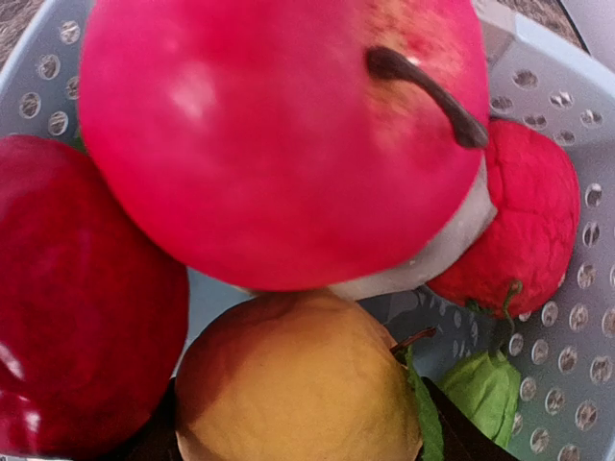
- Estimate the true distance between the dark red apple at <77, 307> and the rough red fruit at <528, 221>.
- Around 104 mm.
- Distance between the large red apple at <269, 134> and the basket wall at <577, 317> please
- Around 114 mm.
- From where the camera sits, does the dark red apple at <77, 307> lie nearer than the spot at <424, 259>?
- Yep.
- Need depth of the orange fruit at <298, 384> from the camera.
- Around 66 mm.
